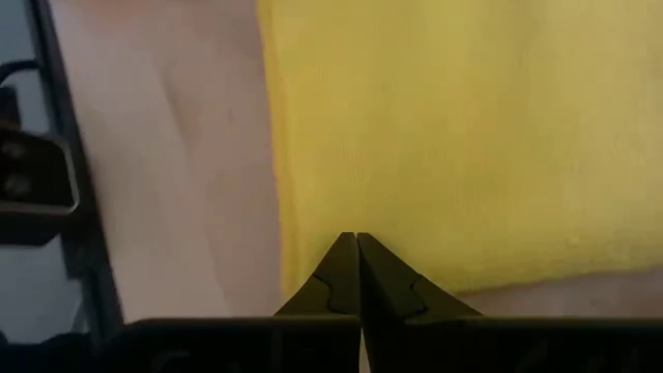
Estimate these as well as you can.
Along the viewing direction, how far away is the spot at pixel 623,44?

It's 99 millimetres away.

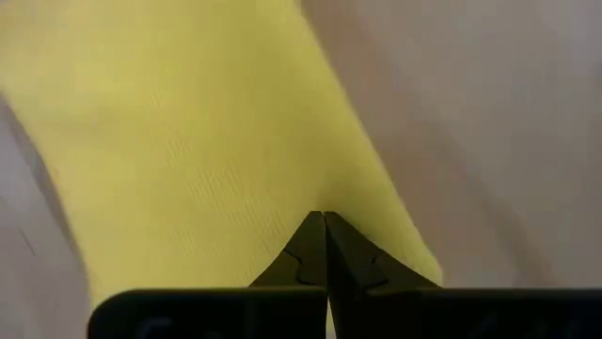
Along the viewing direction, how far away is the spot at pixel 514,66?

It's 103 millimetres away.

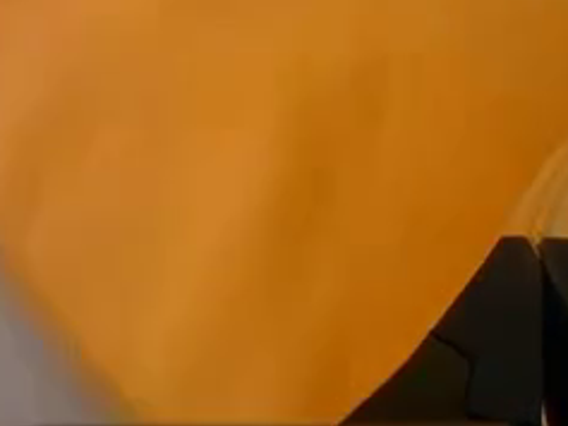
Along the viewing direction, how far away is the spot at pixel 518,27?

It's 302 millimetres away.

